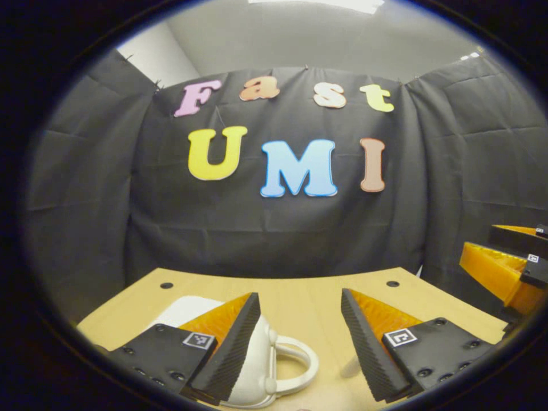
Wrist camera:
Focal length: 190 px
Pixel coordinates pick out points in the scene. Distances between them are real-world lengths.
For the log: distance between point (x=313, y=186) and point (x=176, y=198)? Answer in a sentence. Point (x=313, y=186) and point (x=176, y=198) are 63.1 cm apart.
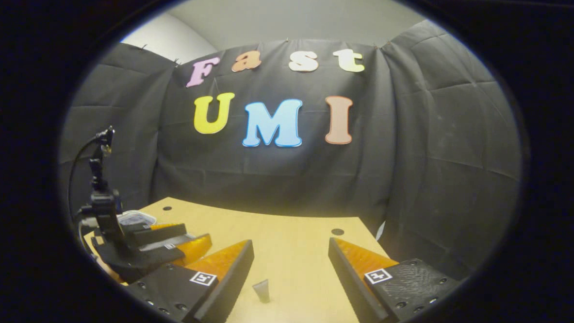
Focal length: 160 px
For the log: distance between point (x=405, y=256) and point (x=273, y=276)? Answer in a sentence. Point (x=405, y=256) and point (x=273, y=276) are 67.4 cm apart.
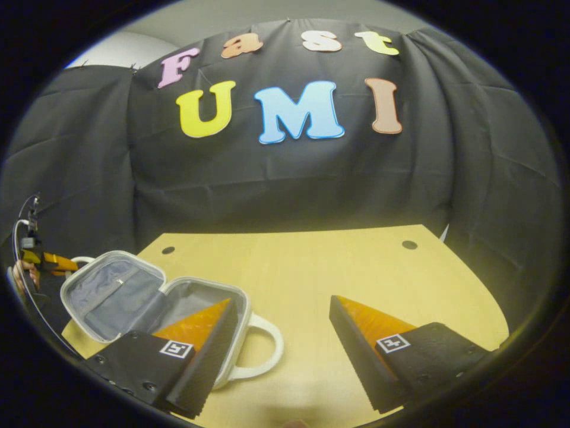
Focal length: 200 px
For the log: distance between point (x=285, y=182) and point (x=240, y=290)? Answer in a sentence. Point (x=285, y=182) and point (x=240, y=290) are 50.6 cm apart.
